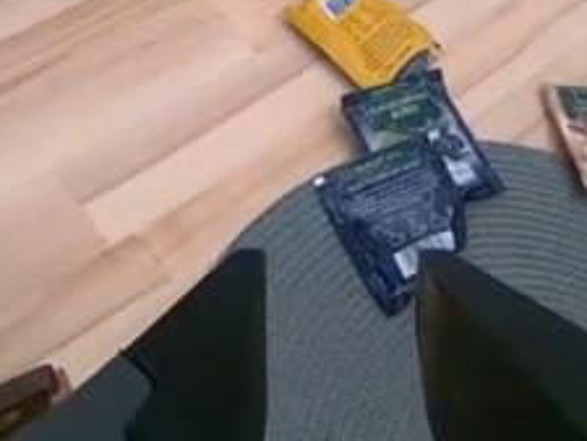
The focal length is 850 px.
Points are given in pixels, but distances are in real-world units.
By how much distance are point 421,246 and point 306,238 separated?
5.3cm

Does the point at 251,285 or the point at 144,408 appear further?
the point at 251,285

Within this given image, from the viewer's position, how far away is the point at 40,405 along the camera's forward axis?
11.02 inches

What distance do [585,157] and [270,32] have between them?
0.19 meters

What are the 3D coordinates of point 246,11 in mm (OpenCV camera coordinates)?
(-25, -112, 445)

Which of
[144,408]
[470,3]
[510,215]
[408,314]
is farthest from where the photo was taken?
[470,3]

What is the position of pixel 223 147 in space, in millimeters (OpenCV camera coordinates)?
(-34, -36, 406)

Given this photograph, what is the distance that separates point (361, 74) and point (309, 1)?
0.05m

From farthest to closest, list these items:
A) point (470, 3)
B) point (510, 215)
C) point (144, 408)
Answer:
1. point (470, 3)
2. point (510, 215)
3. point (144, 408)

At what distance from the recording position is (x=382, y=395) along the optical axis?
0.38 m

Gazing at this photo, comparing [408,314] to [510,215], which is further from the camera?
[510,215]

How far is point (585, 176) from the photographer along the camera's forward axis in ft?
1.50

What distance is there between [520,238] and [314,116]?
0.12m

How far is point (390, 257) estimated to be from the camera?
39.2 centimetres

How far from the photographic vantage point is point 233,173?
0.40m

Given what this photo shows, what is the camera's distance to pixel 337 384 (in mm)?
374

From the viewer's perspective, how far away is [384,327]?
392 millimetres

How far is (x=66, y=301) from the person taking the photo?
0.35 metres

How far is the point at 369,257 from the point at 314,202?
3.7 centimetres

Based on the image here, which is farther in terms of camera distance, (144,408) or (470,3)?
(470,3)

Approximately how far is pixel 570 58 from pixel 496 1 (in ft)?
0.18

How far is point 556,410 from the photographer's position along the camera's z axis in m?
0.07

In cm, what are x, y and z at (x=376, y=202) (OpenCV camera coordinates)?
(3.9, -0.9, 40.2)
